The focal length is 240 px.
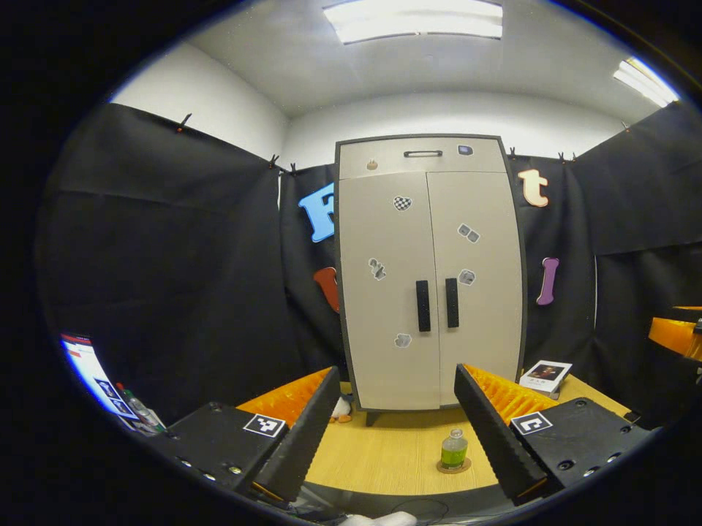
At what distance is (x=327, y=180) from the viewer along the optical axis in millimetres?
1257

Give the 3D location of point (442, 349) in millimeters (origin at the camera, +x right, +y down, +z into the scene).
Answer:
(211, 241, 506)

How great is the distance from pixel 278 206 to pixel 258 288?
1.765 feet

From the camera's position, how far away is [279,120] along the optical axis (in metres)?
1.728

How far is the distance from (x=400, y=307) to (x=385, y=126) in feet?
5.539

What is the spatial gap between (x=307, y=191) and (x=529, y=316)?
1.403 m

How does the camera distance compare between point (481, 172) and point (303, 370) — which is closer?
point (481, 172)

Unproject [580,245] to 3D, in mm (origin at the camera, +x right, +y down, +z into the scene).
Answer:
(1160, -118, 777)

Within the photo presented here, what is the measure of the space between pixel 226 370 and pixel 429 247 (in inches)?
39.10

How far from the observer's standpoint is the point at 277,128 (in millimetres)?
1725

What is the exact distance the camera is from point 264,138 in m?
1.604

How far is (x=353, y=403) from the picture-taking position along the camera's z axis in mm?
778

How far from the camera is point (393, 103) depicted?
1546 mm

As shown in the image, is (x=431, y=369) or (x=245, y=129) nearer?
(x=431, y=369)

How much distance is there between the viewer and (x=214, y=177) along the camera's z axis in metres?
0.850

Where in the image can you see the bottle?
(453, 448)

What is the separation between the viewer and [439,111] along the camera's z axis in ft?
4.657

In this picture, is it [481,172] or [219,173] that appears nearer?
[481,172]
